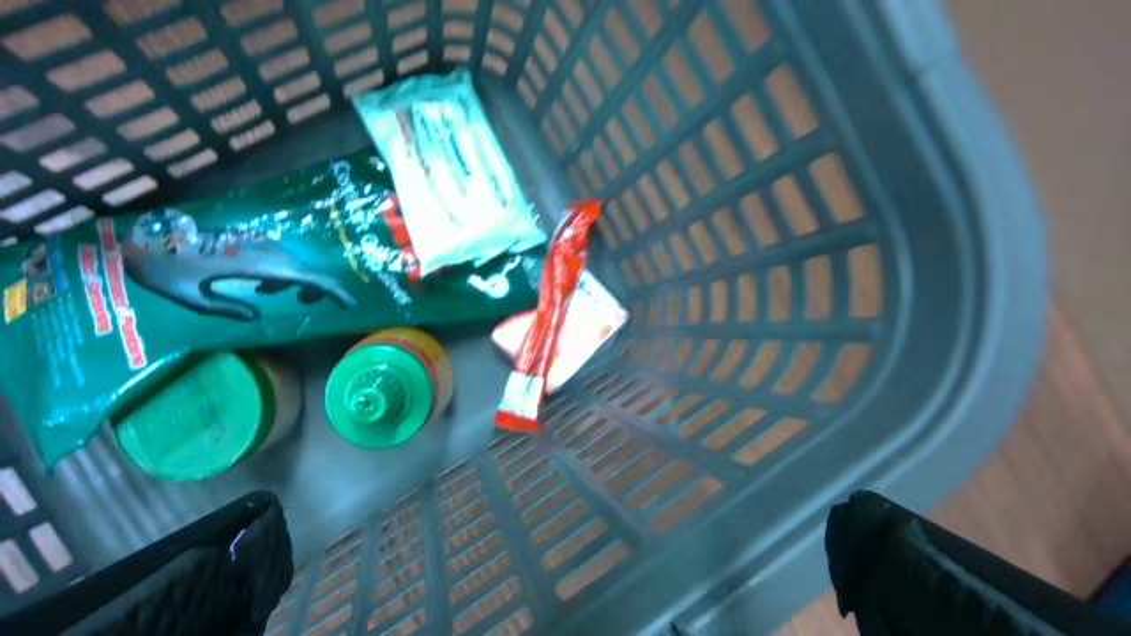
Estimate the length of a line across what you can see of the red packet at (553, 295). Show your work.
Physical size ≈ 14.8 cm
Endpoints: (514, 432), (580, 202)
Size in pixels = √((580 − 514)² + (432 − 202)²) = 239 px
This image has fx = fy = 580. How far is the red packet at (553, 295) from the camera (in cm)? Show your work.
Depth = focal length × physical size / size in pixels = 580 × 14.8 / 239 = 35.9 cm
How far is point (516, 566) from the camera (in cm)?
21.1
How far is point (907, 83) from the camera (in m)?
0.17
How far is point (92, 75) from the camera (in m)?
0.23
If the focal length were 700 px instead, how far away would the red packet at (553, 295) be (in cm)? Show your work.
Depth = focal length × physical size / size in pixels = 700 × 14.8 / 239 = 43.3 cm
